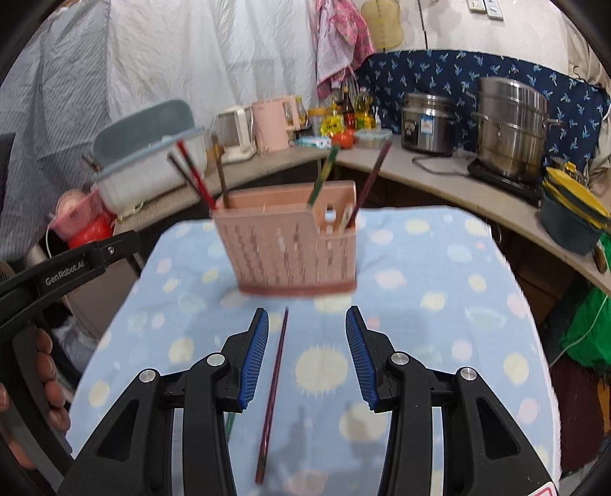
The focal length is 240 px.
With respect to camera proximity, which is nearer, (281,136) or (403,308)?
(403,308)

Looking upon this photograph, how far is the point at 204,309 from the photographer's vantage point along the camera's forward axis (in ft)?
1.140

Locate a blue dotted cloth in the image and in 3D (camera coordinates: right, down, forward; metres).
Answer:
(439,290), at (0.195, 0.050, 0.309)

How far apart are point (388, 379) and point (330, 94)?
143.9cm

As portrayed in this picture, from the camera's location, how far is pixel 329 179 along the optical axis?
1.009 meters

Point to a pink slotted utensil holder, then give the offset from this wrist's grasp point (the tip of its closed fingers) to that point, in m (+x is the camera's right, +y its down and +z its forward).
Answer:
(294,244), offset (-0.017, -0.052, 0.165)

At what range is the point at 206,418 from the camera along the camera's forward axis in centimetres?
4.9

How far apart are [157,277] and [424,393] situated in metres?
0.511

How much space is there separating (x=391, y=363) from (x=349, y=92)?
51.74 inches

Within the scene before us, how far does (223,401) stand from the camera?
0.205ft

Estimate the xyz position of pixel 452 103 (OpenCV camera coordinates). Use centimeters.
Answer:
(58.0, -61.2, 66.6)

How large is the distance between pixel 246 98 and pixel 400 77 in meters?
0.807

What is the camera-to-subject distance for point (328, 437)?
19.0 centimetres

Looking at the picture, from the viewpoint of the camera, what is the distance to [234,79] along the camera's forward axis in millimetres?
803

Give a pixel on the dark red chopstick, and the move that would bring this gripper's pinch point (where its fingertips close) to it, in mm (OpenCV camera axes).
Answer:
(273, 393), offset (-39, 119, 106)

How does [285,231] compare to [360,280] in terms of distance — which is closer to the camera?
[285,231]

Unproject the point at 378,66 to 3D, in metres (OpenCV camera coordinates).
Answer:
(0.399, -1.067, 0.964)

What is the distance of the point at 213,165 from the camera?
34.23 inches

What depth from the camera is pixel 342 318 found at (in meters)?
0.309

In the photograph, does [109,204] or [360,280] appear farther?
[109,204]
